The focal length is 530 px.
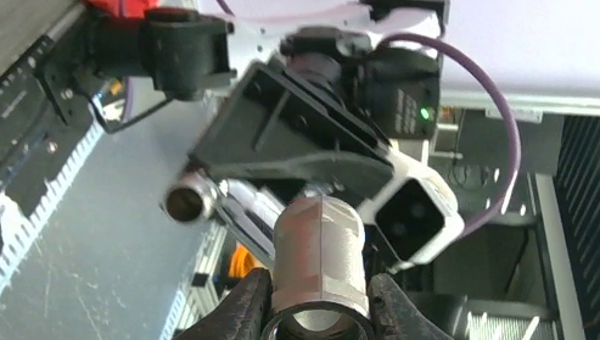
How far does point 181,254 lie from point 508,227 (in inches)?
176.65

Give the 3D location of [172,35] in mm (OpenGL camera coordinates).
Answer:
(-122, 127, -523)

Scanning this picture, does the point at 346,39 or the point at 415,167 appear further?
the point at 346,39

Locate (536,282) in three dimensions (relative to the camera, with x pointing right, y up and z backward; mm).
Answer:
(2058, -973, -4421)

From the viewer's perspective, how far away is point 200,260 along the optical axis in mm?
955

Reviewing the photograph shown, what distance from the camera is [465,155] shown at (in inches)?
43.07

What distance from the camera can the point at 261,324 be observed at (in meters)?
0.111

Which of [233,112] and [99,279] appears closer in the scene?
[233,112]

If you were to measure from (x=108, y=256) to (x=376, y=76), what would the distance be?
42.9 cm

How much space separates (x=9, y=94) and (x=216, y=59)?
0.189 metres

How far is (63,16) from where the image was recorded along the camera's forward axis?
540 mm

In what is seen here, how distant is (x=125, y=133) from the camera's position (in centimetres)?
67.1

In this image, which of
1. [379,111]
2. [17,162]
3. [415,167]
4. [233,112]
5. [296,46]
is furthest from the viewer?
[17,162]

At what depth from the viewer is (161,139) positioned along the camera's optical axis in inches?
30.50

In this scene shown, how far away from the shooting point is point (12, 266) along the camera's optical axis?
471mm

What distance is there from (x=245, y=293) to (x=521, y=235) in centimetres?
513.4

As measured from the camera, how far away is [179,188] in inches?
9.31

